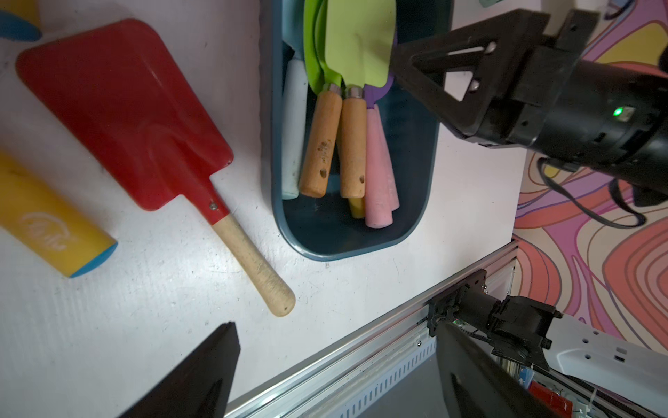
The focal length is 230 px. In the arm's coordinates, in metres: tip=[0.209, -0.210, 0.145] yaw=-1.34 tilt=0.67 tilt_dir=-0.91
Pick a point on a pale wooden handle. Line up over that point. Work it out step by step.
Pale wooden handle: at (254, 266)
Going straight down, the gripper lands at: (253, 250)
Gap right in the image ~ -0.002 m
Gap up in the image ~ -0.011 m
Image right, in the arm's axes = (cos(yaw), sin(yaw)) = (cos(-1.34), sin(-1.34)) = (0.229, -0.973)
Image up, in the arm's axes = (-sin(yaw), cos(yaw)) = (0.973, 0.229)
Move = gap right * image right + gap up * image up = -0.002 * (0.229, -0.973) + (-0.011) * (0.973, 0.229) = (-0.011, -0.001) m
Target = tip + move = (0.209, -0.210) + (-0.011, -0.001) = (0.198, -0.211) m
Length of the move = sqrt((-0.011)**2 + (-0.001)**2) = 0.011 m
Lined up already (within 0.02 m)? 0.011 < 0.02, so yes
